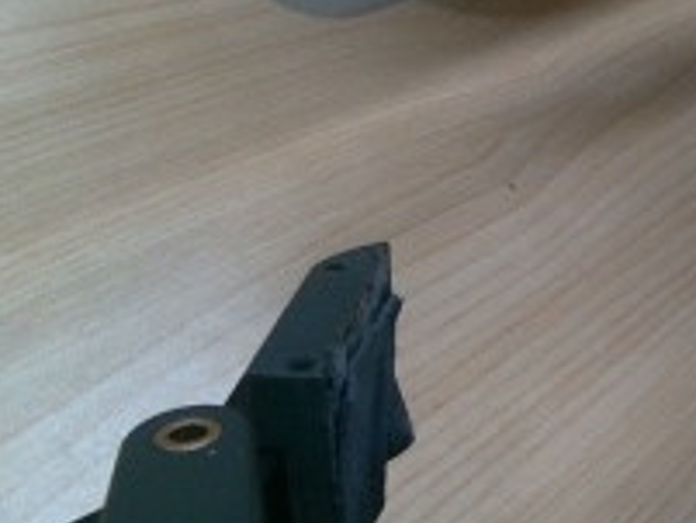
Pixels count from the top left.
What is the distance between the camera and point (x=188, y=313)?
Its depth is about 191 mm.

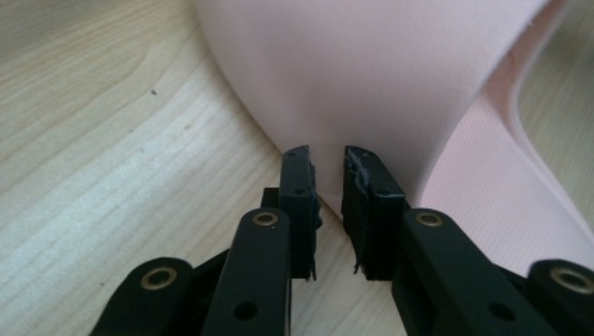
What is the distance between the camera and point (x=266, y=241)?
Its depth is about 65 mm.

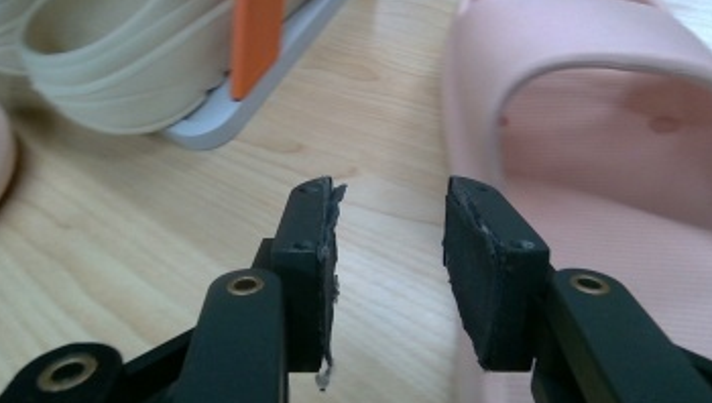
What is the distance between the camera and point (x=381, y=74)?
Its depth is about 244 mm.

